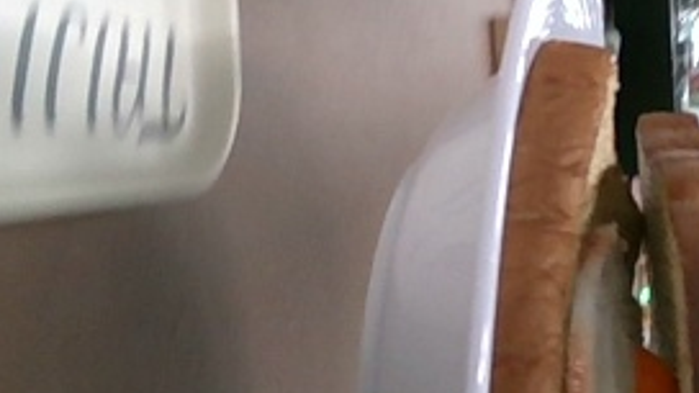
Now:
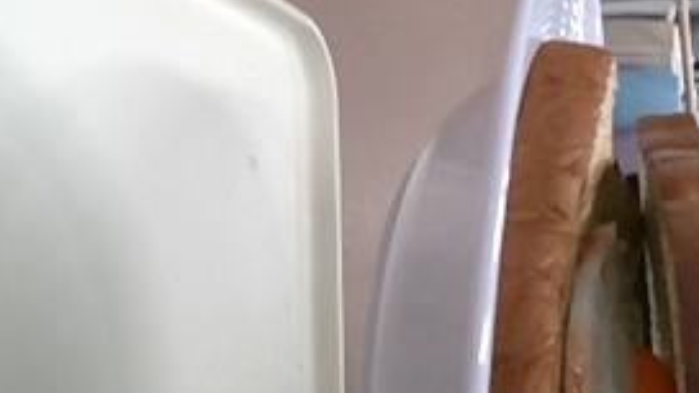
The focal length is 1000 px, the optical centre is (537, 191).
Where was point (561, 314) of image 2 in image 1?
moved
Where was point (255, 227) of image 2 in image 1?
out of view
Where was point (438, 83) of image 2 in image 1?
out of view
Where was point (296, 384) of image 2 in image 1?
out of view
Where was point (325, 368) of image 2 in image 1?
out of view
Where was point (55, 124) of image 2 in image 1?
out of view
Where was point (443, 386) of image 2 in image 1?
moved
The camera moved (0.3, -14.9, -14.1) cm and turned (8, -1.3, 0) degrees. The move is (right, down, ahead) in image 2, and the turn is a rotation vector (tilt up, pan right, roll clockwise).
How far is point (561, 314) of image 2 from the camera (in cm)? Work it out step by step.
Match in image 1: it moved, so can't triangulate
Depth ≈ 19.5 cm
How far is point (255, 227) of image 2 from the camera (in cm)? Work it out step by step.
Match in image 1: out of view, so can't triangulate
Depth ≈ 40.7 cm
